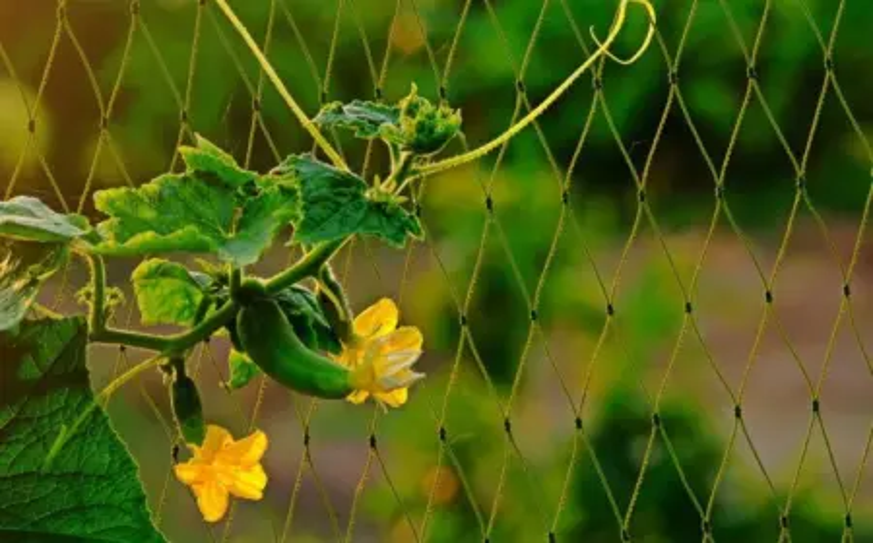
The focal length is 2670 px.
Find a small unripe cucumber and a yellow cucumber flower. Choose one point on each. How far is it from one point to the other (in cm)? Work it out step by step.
Small unripe cucumber: at (288, 353), depth ~ 99.4 cm
Yellow cucumber flower: at (381, 355), depth ~ 101.0 cm
Offset in the image plane ~ 3.4 cm
Depth offset = 101.0 - 99.4 = 1.6 cm
Straight-line distance = sqrt(offset in the image plane**2 + depth offset**2) = sqrt(3.4**2 + 1.6**2) = 3.8 cm
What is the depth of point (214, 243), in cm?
98.7
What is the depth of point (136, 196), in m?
1.013
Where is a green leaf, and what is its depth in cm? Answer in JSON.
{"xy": [193, 218], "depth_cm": 101.7}
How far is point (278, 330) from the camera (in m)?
1.000
